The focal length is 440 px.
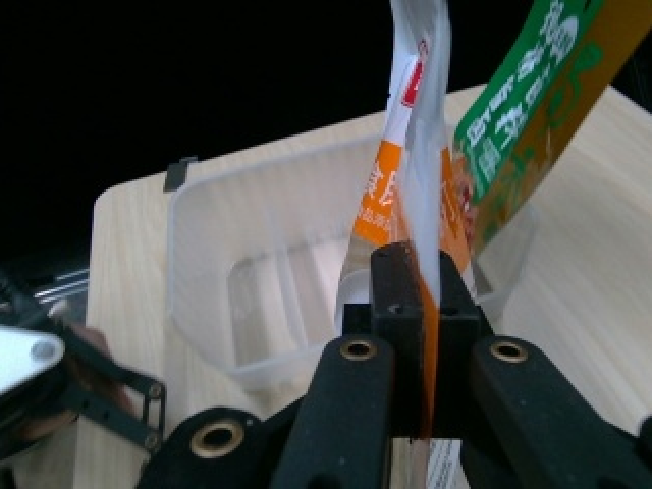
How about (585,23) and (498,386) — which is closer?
(498,386)

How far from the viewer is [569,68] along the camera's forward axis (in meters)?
0.206

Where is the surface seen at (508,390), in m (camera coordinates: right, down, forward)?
(0.025, 0.020, 0.059)

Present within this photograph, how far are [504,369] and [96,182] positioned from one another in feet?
3.523

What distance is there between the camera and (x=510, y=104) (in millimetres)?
277

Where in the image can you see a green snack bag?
(532,92)

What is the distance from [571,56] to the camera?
0.692ft

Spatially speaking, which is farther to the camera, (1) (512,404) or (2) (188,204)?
(2) (188,204)

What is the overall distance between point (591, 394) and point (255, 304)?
25.8 centimetres

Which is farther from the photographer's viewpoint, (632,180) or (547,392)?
(632,180)

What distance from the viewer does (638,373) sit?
286mm

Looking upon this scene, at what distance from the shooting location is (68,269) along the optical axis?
47.40 inches

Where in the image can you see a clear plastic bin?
[237, 265]

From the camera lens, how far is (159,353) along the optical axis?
14.06 inches

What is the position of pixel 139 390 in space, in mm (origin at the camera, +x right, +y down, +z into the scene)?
(-91, 72, 225)

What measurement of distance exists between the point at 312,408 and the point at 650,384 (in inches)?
12.73

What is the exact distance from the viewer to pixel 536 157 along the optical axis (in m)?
0.214

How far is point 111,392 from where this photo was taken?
221mm

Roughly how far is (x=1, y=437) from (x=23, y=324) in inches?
1.87
